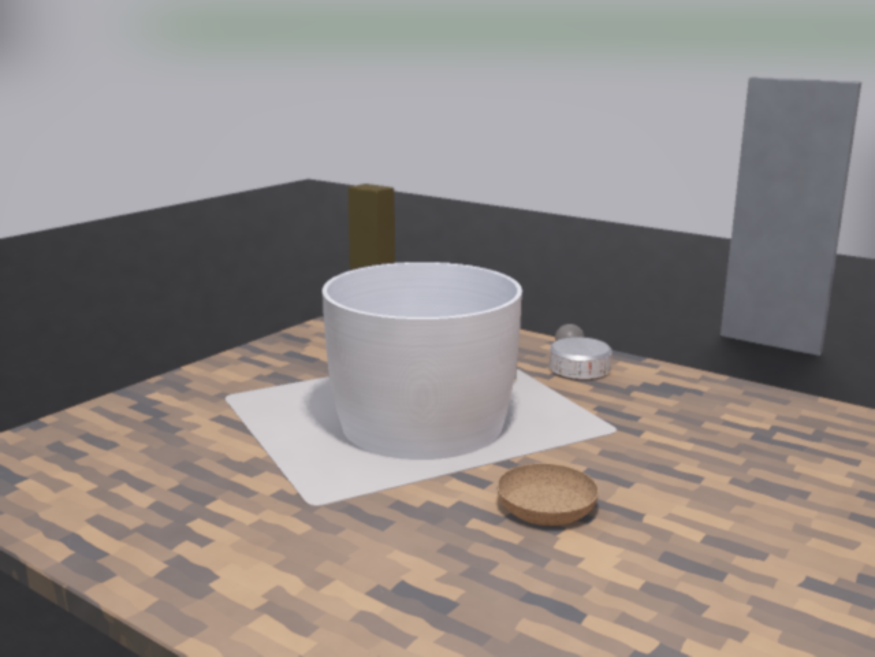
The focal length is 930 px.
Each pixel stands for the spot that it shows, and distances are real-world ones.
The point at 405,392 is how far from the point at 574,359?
~34cm
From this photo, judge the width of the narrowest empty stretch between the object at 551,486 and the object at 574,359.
~29cm
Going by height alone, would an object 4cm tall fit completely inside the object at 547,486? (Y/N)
N
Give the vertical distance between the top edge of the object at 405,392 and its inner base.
~16cm
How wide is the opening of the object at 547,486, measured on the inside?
~10cm
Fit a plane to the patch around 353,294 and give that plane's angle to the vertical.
~1 deg
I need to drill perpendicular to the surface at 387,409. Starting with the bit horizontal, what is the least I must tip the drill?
~7 deg
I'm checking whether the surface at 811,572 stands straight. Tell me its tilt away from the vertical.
~90 deg
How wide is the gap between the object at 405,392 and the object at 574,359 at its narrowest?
~14cm
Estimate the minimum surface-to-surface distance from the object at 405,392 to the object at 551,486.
~8cm
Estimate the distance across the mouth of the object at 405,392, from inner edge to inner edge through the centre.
~22cm
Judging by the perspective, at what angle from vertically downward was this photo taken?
~71 deg
